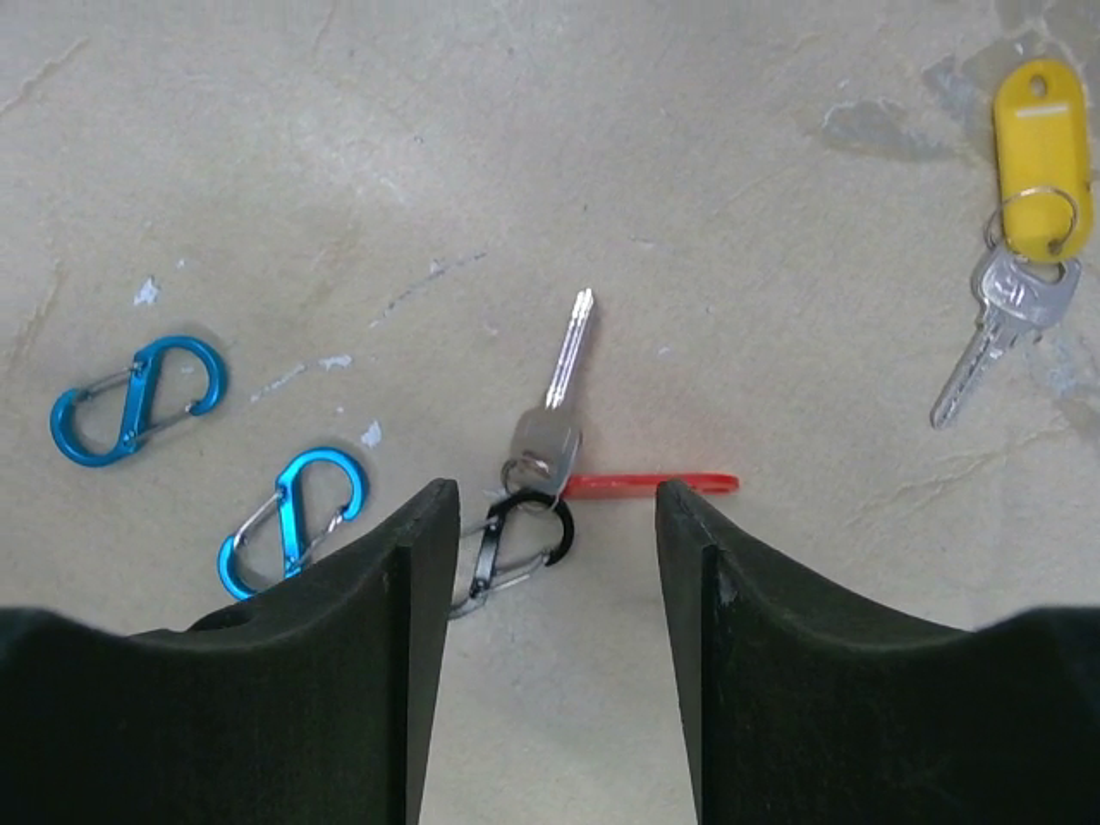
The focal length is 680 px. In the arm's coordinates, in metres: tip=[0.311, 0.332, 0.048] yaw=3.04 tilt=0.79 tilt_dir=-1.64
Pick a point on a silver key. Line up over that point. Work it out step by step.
Silver key: at (559, 404)
Spot straight below the gripper: (561, 468)
Offset right in the image ~ -0.001 m
Offset up in the image ~ 0.017 m
Image right, in the arm's axes = (cos(yaw), sin(yaw)) = (cos(3.04), sin(3.04)) = (-0.995, 0.101)
Image up, in the arm's axes = (-sin(yaw), cos(yaw)) = (-0.101, -0.995)
Move = offset right * image right + offset up * image up = -0.001 * (-0.995, 0.101) + 0.017 * (-0.101, -0.995) = (-0.001, -0.017) m
Goal = tip + move = (0.311, 0.332) + (-0.001, -0.017) = (0.310, 0.315) m
Distance to move = sqrt((-0.001)**2 + (-0.017)**2) = 0.017 m
Lined up already (within 0.02 m)? 0.017 < 0.02, so yes
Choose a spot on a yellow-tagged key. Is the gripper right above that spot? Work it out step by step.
Yellow-tagged key: at (1028, 121)
Spot straight below the gripper: (561, 468)
Offset right in the image ~ 0.116 m
Offset up in the image ~ 0.087 m
Image right, in the arm's axes = (cos(yaw), sin(yaw)) = (cos(3.04), sin(3.04)) = (-0.995, 0.101)
Image up, in the arm's axes = (-sin(yaw), cos(yaw)) = (-0.101, -0.995)
Move = offset right * image right + offset up * image up = 0.116 * (-0.995, 0.101) + 0.087 * (-0.101, -0.995) = (-0.124, -0.075) m
Goal = tip + move = (0.311, 0.332) + (-0.124, -0.075) = (0.187, 0.257) m
Distance to move = sqrt((-0.124)**2 + (-0.075)**2) = 0.145 m
Lined up (within 0.02 m)? 0.145 >= 0.02, so no
